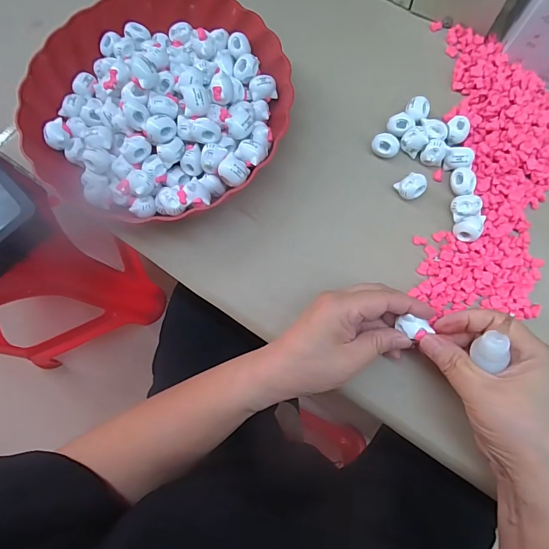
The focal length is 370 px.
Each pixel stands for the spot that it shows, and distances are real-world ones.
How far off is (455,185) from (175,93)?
272 mm

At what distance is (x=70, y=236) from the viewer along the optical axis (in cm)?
72.7

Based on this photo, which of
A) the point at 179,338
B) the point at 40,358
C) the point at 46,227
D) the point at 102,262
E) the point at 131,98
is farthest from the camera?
the point at 40,358

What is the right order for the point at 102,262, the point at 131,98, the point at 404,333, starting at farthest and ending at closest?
the point at 102,262 > the point at 131,98 > the point at 404,333

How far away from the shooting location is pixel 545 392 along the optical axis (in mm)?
234

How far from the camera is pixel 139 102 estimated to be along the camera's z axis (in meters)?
0.320

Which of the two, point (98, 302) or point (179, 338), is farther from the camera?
point (98, 302)

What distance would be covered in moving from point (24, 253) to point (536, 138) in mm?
759

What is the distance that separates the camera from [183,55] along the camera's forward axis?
1.192ft

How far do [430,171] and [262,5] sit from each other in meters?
0.275

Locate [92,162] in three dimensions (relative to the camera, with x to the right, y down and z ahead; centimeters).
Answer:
(-16.3, -10.1, 33.5)

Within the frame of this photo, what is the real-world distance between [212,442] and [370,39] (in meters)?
0.446

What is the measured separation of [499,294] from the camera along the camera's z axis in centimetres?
31.8

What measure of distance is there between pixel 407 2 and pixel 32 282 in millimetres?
764

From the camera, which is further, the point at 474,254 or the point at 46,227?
the point at 46,227

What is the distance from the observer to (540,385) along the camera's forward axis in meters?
0.235

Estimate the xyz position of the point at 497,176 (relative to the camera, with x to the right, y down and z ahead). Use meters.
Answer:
(0.208, -0.091, 0.342)

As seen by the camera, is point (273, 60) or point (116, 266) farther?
point (116, 266)

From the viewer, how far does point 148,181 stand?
0.323 metres

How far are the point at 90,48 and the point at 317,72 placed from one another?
0.245 m

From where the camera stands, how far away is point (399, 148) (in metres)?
0.354

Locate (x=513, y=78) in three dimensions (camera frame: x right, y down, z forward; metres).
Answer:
(0.231, -0.190, 0.352)

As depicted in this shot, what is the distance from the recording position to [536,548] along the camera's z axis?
24.5 cm
